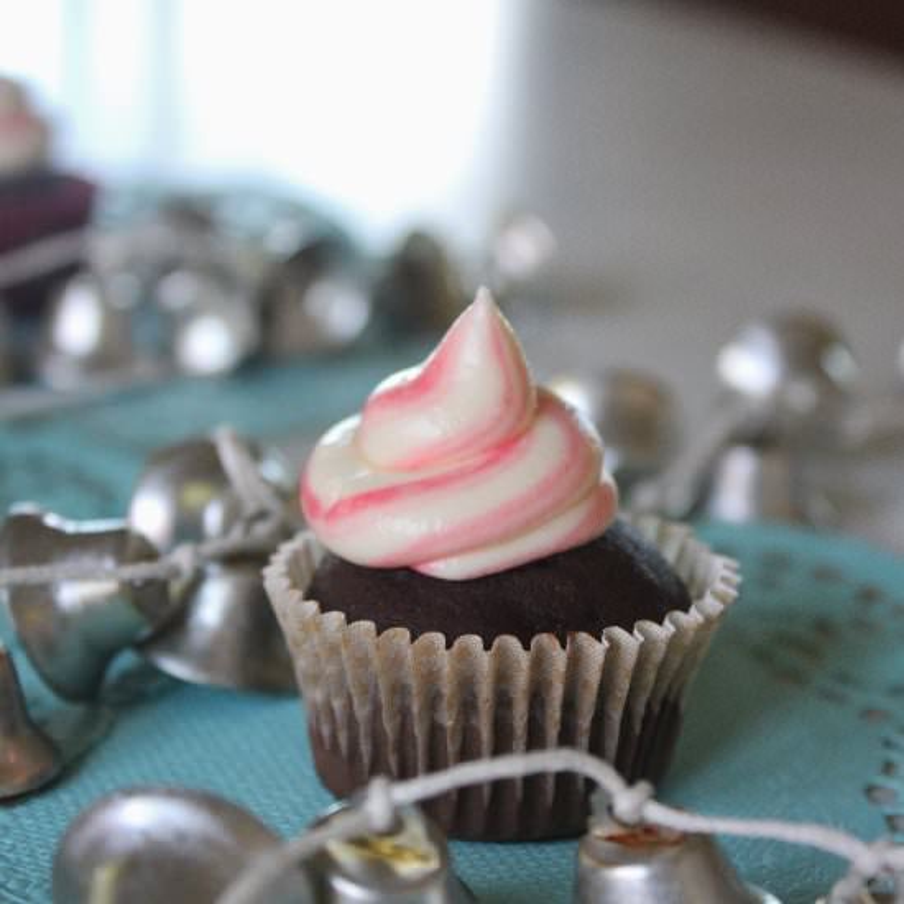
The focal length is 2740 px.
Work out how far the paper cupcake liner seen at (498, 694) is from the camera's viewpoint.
approximately 28.7 centimeters
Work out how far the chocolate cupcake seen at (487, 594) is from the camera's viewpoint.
approximately 28.7 centimeters
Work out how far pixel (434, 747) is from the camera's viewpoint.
approximately 29.1 centimeters
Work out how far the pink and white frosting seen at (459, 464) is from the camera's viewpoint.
approximately 28.8 centimeters
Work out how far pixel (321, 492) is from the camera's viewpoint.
approximately 29.4 centimeters
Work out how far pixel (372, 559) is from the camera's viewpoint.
approximately 28.9 centimeters
